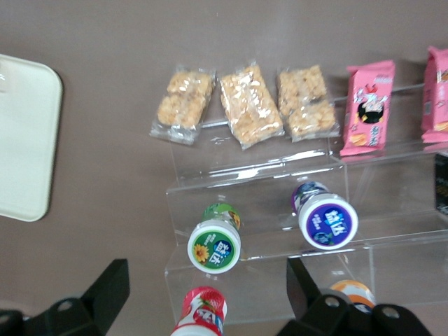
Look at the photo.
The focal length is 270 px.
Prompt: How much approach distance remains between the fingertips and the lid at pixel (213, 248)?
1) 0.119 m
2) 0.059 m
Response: 1

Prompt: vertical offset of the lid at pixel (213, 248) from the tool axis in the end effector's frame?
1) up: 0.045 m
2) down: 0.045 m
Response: 2

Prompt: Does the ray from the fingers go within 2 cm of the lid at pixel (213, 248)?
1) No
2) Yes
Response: 1

